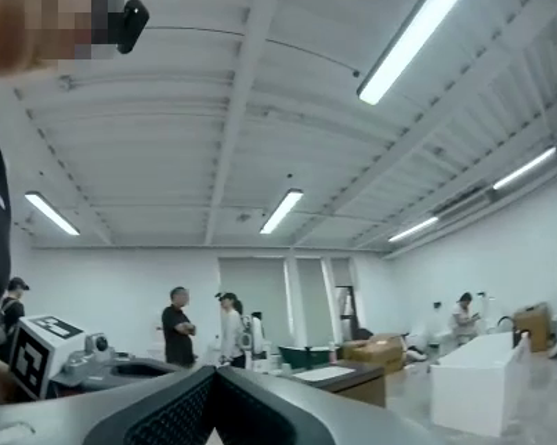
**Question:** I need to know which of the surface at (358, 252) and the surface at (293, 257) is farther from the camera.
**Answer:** The surface at (358, 252).

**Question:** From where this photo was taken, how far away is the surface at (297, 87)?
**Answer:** About 1.68 meters.

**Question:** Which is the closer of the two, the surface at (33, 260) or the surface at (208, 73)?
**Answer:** The surface at (208, 73).

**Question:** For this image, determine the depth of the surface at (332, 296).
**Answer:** About 4.55 meters.

